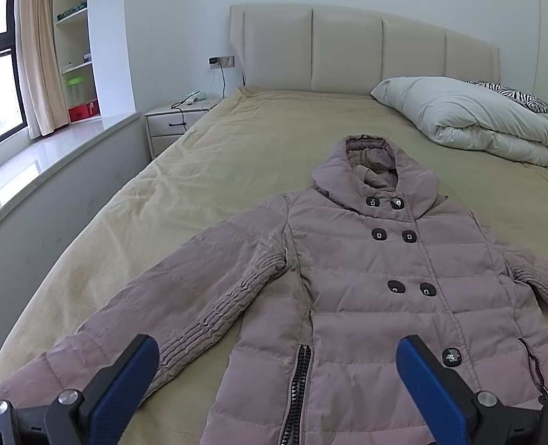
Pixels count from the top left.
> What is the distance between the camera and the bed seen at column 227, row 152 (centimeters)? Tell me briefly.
Estimated at 79.8 centimeters.
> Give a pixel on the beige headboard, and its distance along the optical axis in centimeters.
column 360, row 48, 147.7 centimeters
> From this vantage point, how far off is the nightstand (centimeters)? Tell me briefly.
It's 167.4 centimeters away.
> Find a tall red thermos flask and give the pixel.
I don't see any tall red thermos flask in this image.
